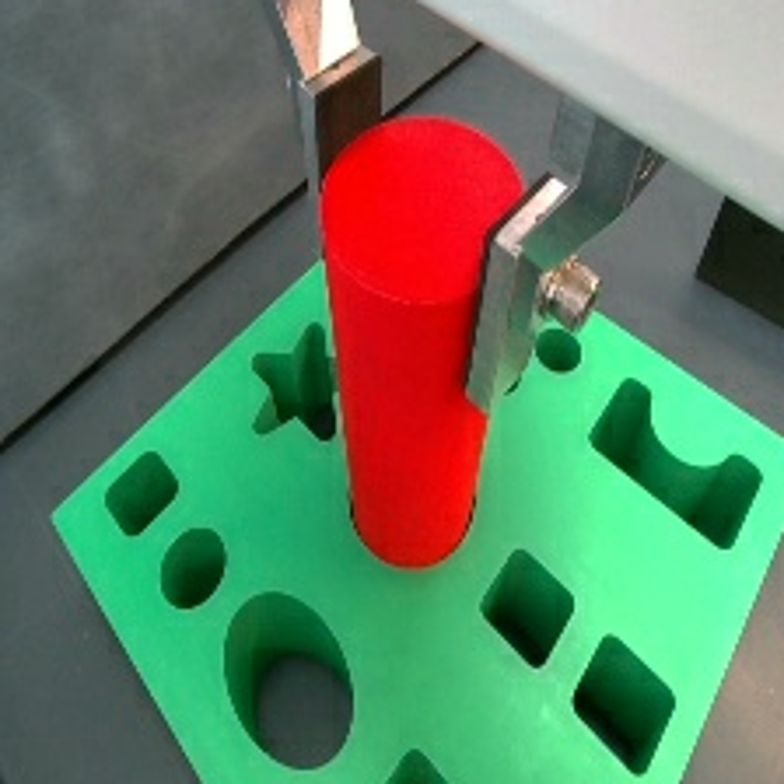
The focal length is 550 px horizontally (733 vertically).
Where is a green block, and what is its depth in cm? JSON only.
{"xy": [554, 680], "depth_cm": 19.1}
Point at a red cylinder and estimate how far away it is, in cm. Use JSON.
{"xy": [407, 211], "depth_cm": 13.1}
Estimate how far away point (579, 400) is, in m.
0.25
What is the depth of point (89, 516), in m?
0.24
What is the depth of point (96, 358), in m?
0.34
